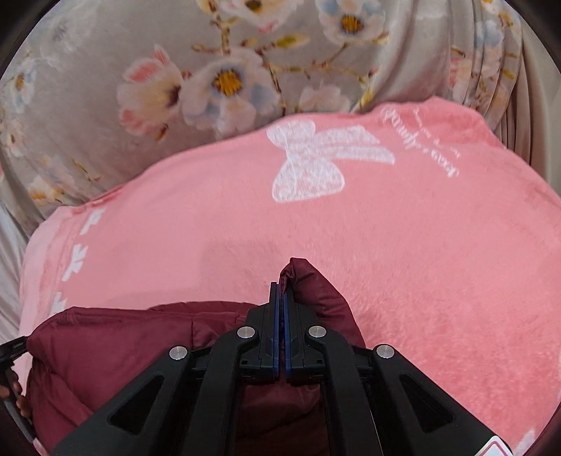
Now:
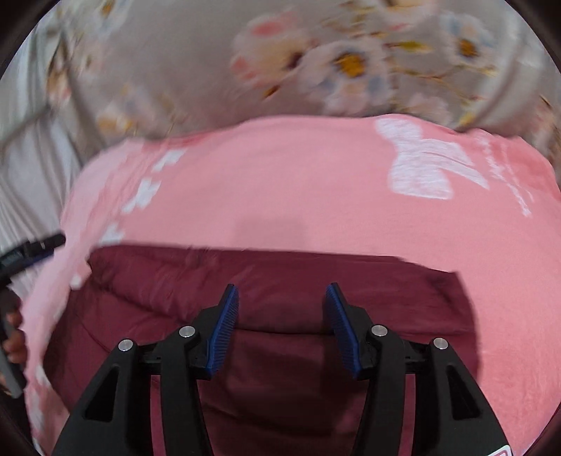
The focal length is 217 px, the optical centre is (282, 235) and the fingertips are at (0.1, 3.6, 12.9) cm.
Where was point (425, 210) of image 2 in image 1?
[309, 212]
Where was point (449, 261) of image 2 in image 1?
[337, 264]
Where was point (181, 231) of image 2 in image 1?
[110, 289]
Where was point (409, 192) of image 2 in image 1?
[294, 196]
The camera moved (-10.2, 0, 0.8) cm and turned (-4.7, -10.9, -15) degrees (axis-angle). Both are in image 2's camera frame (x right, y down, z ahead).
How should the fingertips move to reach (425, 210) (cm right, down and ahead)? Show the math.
In image 1: (309, 212)
Lens distortion: too large to triangulate
Estimated depth ≈ 24.9 cm
Right of the camera ≈ 19.7 cm
Down from the camera ≈ -3.4 cm
From the fingertips = (right, down, depth) − fingertips = (19.7, -3.4, 24.9) − (0.1, 3.6, 12.9) = (19.6, -7.0, 12.0) cm
If I closed now, would that point be between the fingertips? no
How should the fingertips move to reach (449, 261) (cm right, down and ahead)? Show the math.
In image 1: (337, 264)
Lens distortion: too large to triangulate
Estimated depth ≈ 19.0 cm
Right of the camera ≈ 18.9 cm
Down from the camera ≈ 3.0 cm
From the fingertips = (right, down, depth) − fingertips = (18.9, 3.0, 19.0) − (0.1, 3.6, 12.9) = (18.8, -0.6, 6.1) cm
If I closed now, would that point be between the fingertips? no
